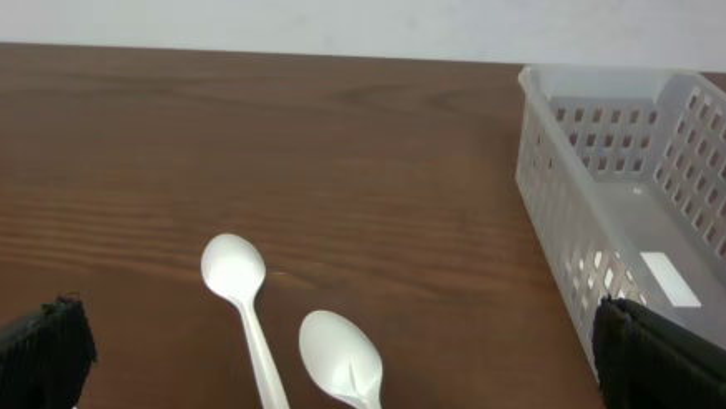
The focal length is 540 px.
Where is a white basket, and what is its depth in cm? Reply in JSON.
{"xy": [658, 172], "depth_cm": 40.1}
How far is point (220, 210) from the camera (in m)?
0.380
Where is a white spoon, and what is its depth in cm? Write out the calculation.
Position in the image: (341, 358)
Endpoints: (330, 394), (375, 350)
Size in pixels = sqrt((375 - 330)^2 + (394 - 350)^2) = 63 px
Actual size: about 3.2 cm
Distance = focal length * actual size / size in pixels = 540 * 3.2 / 63 = 27.4 cm
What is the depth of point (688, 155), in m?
0.365
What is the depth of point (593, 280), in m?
0.259
